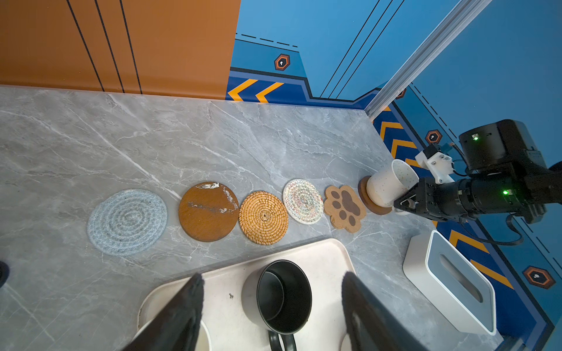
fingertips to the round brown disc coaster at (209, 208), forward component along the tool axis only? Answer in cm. 24 cm
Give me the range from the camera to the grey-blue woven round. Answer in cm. 32 cm
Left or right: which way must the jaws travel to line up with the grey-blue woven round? left
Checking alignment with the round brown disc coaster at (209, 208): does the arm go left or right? left
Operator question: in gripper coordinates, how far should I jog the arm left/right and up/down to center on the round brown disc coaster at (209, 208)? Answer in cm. left by 12 cm, then down by 14 cm
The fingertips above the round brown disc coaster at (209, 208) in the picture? no
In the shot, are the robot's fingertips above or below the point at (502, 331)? above
